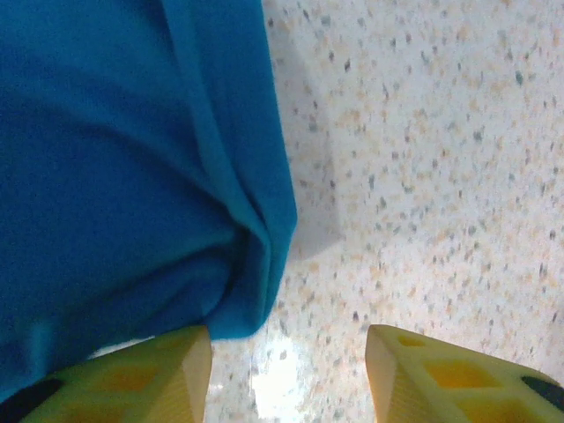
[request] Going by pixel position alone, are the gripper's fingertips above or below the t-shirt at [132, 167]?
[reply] below
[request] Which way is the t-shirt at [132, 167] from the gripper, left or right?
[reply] left
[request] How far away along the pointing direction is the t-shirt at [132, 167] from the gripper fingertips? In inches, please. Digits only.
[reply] 0.7
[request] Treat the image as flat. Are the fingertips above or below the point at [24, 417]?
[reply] above
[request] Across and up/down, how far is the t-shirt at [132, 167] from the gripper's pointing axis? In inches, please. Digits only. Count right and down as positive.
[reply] -1.6, -1.7
